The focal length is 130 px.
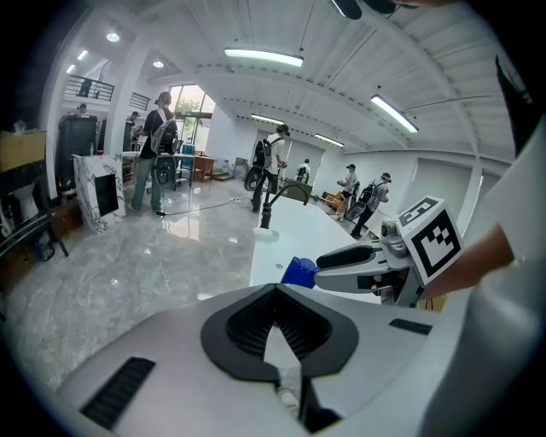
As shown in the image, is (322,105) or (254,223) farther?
(322,105)

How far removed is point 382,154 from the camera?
10.853ft

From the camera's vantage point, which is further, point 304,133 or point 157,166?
point 304,133

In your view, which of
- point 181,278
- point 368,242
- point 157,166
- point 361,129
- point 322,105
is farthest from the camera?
point 361,129

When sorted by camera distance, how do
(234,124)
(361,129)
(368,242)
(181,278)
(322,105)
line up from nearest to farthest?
1. (368,242)
2. (181,278)
3. (322,105)
4. (361,129)
5. (234,124)

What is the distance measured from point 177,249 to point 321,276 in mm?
1365

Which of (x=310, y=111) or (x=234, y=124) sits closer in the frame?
(x=310, y=111)

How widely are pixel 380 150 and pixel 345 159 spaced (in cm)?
140.9

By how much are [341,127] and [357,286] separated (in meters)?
4.976

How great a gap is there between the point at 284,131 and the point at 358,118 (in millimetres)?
2356

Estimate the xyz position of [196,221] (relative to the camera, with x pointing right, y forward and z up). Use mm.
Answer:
(-1050, 1619, -20)

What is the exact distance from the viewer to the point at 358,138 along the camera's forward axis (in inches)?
143.46

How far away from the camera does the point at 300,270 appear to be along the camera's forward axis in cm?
18.6

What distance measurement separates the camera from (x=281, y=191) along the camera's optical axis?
2.912ft

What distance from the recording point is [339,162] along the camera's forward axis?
4645mm

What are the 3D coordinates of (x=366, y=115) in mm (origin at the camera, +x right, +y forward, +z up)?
(2087, 2038, 2345)

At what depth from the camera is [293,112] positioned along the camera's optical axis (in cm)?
344.7

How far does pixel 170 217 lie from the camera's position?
4.943 ft

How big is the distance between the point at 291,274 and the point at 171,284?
1.034m

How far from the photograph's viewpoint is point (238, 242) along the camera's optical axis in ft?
4.832

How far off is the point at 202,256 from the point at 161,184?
4.048 ft

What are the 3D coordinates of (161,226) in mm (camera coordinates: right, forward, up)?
(-1348, 1275, -80)

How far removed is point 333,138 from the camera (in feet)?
13.444
